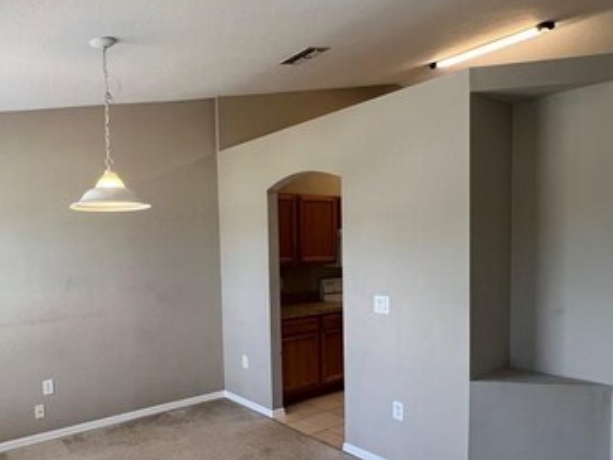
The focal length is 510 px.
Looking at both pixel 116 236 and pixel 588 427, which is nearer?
pixel 588 427

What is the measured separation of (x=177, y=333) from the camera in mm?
4803

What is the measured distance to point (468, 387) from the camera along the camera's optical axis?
10.3 ft

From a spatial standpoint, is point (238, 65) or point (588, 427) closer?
point (588, 427)

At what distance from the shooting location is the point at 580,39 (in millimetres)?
4584

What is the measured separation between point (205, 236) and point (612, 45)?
12.7 feet

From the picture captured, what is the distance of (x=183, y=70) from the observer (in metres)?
3.87

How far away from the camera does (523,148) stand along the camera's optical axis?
344cm

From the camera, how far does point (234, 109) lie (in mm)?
5138

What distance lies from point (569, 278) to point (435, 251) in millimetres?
754

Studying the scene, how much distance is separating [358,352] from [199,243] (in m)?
2.01

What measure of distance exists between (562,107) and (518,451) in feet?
6.65

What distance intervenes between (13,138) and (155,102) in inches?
51.9

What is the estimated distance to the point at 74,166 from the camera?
4224mm

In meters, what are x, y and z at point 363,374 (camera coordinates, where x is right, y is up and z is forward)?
(0.40, -1.08, 3.78)

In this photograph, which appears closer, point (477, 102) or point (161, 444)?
point (477, 102)

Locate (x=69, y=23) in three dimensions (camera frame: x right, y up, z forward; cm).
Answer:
(-126, 107, 265)

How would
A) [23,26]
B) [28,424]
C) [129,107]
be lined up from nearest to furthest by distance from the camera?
[23,26] → [28,424] → [129,107]

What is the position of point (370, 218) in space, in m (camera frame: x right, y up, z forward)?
(0.42, 0.06, 3.75)

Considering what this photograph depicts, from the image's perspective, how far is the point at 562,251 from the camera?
3274mm

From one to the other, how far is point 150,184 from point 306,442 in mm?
2699

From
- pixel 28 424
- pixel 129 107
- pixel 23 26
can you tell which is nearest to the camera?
pixel 23 26

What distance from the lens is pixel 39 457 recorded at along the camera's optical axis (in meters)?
3.62
